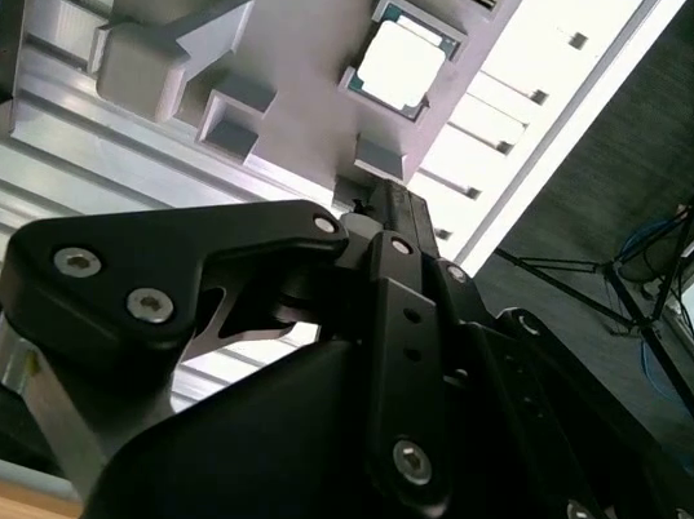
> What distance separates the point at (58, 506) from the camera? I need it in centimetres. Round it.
I'd estimate 87 centimetres.
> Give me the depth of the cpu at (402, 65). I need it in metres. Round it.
Around 0.30 metres.
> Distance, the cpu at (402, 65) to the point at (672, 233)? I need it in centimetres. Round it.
Best guess: 120 centimetres.
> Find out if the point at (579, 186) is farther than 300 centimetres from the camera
No.
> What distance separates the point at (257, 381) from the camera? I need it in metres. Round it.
Looks like 0.07 metres.
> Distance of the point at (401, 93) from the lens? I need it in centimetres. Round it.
About 31 centimetres.
